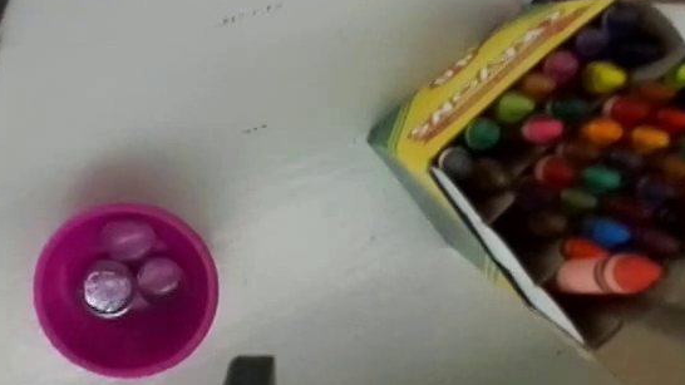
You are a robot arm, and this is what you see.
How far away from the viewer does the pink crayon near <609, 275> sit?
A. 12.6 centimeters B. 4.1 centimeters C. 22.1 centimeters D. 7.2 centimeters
C

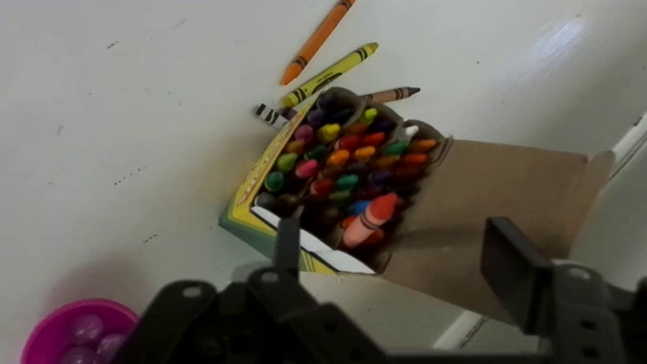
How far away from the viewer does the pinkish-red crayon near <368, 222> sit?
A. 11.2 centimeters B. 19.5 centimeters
B

